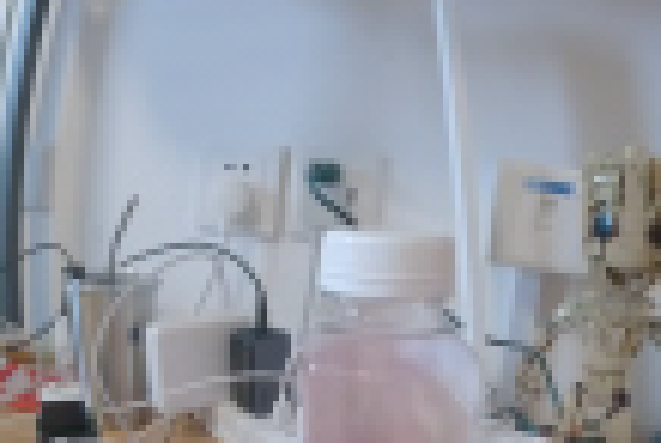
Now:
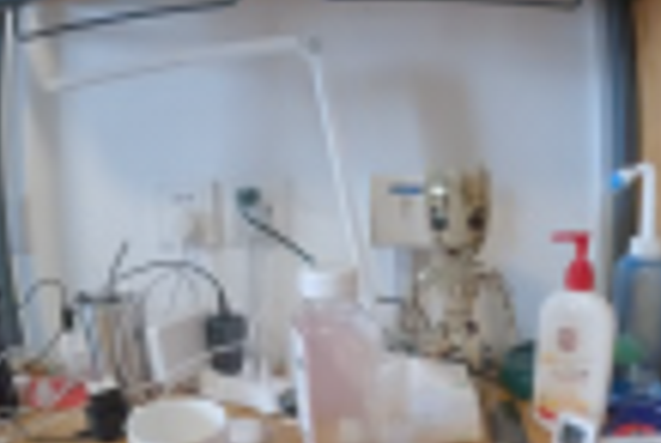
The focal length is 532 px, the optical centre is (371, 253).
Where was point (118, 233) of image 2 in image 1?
[150, 201]
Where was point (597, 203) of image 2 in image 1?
out of view
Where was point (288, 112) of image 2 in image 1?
[394, 66]
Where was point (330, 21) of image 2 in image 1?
out of view
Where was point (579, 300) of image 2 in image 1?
out of view
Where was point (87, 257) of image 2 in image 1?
[110, 227]
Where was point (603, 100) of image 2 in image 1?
out of view
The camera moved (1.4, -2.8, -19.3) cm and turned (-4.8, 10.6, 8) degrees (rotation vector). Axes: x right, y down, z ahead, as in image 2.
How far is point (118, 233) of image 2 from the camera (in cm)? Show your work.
Same point in image 1: (150, 201)
Lens distortion: too large to triangulate
Depth by eye ~ 64.0 cm
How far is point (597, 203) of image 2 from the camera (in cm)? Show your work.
Same point in image 1: out of view, so can't triangulate
Depth by eye ~ 67.1 cm
